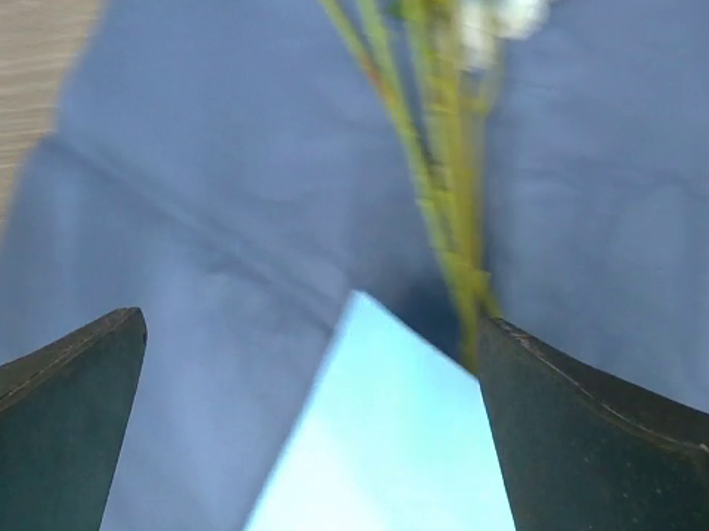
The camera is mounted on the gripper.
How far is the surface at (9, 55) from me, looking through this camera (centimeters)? 35.8cm, roughly.
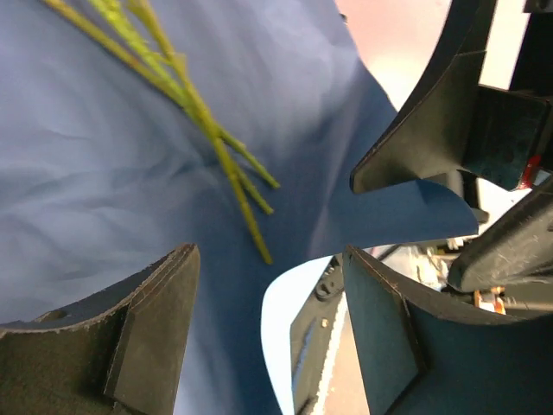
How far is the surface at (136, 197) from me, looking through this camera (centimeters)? 18.6cm, roughly.
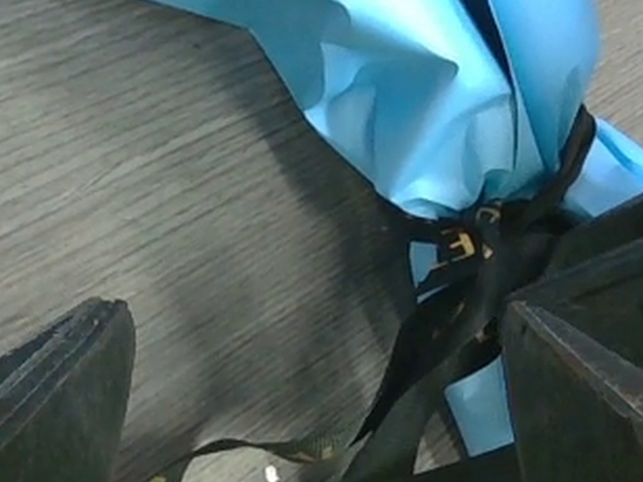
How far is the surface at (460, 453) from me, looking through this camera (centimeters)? 25.5cm, roughly.
